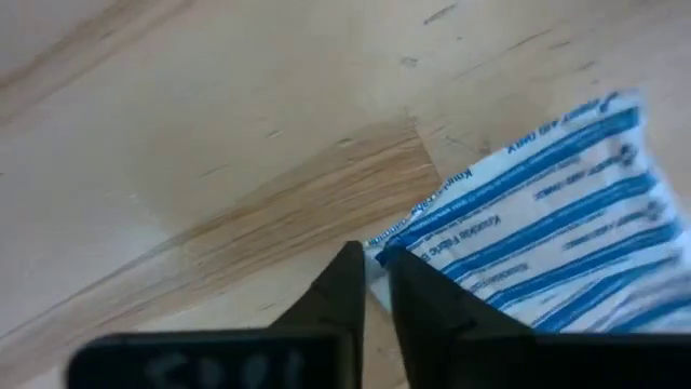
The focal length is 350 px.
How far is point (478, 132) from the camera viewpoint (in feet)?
0.324

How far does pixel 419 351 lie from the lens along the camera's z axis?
3.00 inches

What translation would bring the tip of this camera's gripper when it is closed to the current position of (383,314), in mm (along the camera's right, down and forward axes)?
(1, 19, 4)

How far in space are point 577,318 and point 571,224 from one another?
0.032 meters

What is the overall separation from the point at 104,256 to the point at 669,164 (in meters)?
0.171

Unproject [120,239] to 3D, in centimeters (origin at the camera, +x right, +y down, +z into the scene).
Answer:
(-6.5, 1.2, 9.9)

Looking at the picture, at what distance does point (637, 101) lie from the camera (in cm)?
9.9

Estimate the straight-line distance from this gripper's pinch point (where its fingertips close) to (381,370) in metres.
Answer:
0.042

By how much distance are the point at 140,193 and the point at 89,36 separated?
4.0 cm

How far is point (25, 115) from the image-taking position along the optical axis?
0.287 feet

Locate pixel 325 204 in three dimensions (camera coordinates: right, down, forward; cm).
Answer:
(-0.7, 0.2, 10.1)

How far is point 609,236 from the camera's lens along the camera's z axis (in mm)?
102

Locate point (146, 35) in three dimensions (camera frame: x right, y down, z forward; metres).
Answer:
(-0.050, -0.040, 0.085)

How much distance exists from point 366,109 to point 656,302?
0.109m

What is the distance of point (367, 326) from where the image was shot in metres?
0.114

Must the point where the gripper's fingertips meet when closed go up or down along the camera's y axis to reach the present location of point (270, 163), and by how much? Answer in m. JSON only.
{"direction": "up", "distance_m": 0.028}

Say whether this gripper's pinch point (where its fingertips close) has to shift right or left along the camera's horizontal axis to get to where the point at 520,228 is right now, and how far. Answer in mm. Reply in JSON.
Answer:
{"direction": "right", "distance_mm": 39}

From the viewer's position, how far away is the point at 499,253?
3.99 inches

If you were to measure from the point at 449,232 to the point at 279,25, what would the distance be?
0.234ft

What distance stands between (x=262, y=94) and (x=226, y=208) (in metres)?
0.033

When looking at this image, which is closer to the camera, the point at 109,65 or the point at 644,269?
the point at 109,65

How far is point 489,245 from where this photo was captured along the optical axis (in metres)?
0.101

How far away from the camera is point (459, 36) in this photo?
91 millimetres
